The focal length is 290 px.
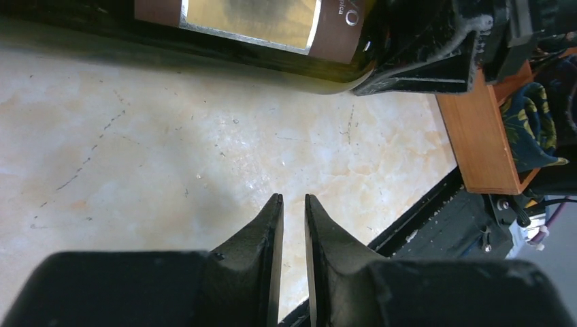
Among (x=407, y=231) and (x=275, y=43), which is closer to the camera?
(x=275, y=43)

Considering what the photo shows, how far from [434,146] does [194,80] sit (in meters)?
0.235

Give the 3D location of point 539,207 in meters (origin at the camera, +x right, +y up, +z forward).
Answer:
(0.322, -0.057, 0.380)

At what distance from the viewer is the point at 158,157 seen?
0.162 metres

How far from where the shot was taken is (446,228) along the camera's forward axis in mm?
295

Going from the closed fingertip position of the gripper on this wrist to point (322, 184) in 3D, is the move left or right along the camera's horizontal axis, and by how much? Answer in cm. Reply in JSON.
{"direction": "right", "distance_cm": 2.2}

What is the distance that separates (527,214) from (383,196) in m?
0.249

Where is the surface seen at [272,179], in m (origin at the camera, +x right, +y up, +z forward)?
(-0.014, -0.011, 0.198)

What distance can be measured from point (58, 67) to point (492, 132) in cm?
32.3

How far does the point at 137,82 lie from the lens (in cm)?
15.8

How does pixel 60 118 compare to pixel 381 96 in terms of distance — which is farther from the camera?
pixel 381 96

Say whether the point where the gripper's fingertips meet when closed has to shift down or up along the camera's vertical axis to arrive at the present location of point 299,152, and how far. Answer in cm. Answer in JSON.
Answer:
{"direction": "up", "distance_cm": 2.7}

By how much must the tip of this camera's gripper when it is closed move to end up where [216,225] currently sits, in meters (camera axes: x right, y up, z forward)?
(-0.046, -0.018, 0.029)

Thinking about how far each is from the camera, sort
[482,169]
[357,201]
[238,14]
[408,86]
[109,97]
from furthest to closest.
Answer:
[482,169], [357,201], [408,86], [109,97], [238,14]

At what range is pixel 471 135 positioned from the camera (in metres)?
0.284

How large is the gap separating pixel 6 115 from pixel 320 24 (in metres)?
0.148

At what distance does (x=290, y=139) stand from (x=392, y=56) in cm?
8.4

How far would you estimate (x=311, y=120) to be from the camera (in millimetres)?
217

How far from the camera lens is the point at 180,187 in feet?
0.551

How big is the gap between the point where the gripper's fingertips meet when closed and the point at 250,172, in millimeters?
52

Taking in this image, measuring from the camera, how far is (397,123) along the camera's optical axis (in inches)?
10.44

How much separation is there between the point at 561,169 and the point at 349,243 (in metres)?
0.352

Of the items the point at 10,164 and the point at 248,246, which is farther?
the point at 10,164

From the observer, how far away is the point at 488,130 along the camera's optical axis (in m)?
0.270

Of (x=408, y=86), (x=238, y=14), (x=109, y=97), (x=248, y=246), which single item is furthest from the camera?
(x=408, y=86)

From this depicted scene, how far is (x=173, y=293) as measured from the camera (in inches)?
1.23

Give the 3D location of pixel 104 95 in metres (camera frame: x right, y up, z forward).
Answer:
(-0.097, 0.035, 0.150)
